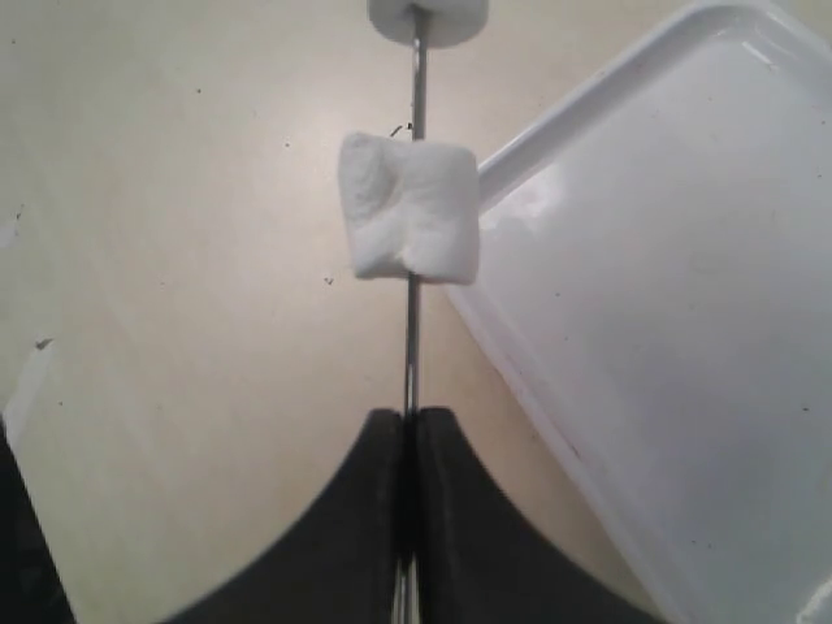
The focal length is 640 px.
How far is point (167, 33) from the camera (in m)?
0.452
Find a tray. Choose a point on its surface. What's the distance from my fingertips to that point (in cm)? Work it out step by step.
Where the fingertips would meet: at (411, 454), depth ≈ 12.0 cm
Tray: at (648, 304), depth ≈ 27.5 cm
Forward = object depth − fingertip depth = 27.5 − 12.0 = 15.5 cm
Right of the fingertips ≈ 10.0 cm
Down from the fingertips ≈ -2.3 cm
Total distance = √(forward² + right² + down²) = √(15.5² + 10.0² + (-2.3)²) = 18.6 cm
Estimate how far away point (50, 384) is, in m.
0.386
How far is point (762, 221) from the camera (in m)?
0.269
